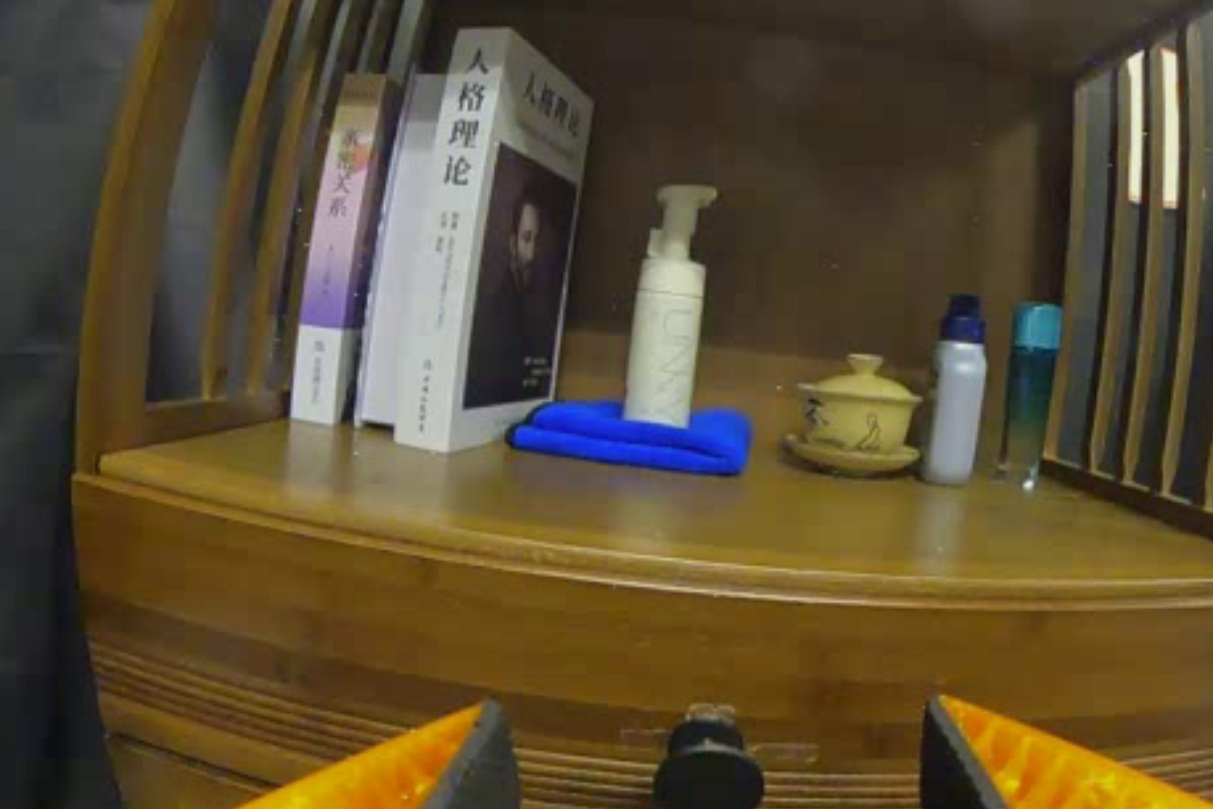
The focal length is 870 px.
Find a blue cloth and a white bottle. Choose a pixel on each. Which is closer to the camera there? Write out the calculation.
Blue cloth: at (580, 429), depth: about 47.9 cm
White bottle: at (675, 278), depth: about 53.0 cm
Depths: 47.9 < 53.0
Closer: blue cloth
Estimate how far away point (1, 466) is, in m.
0.696
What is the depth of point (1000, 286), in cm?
65.3
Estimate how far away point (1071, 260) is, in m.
0.637
